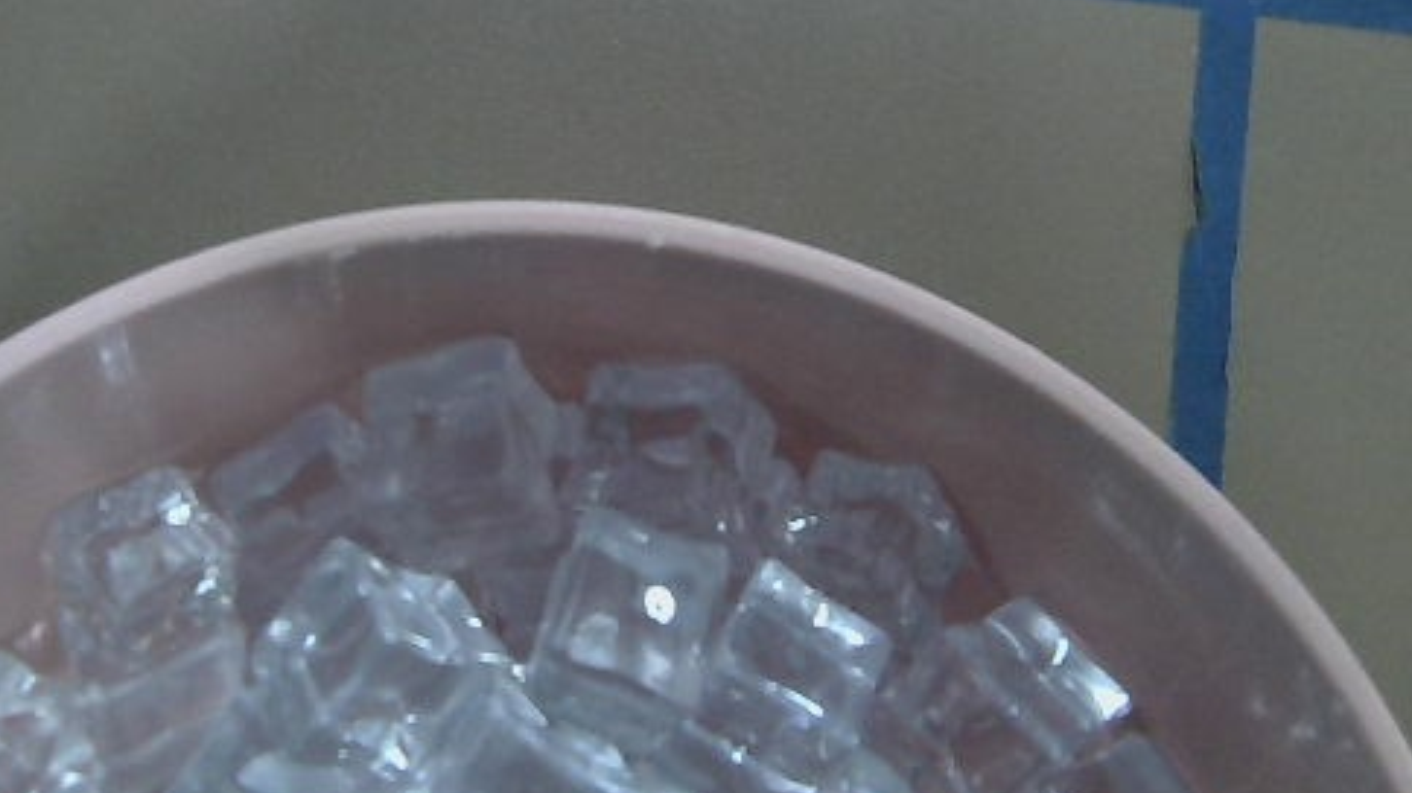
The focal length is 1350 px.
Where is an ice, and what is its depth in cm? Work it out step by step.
Position in the image: (634, 602)
Endpoints: (598, 729), (658, 531)
Apparent size = √((658 - 598)² + (729 - 531)²) = 207 px
Actual size ≈ 2.6 cm
Depth = focal length · actual size / apparent size = 1350 · 2.6 / 207 = 17.0 cm
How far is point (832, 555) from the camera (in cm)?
18.4
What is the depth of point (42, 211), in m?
0.234
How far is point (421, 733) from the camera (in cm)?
17.4
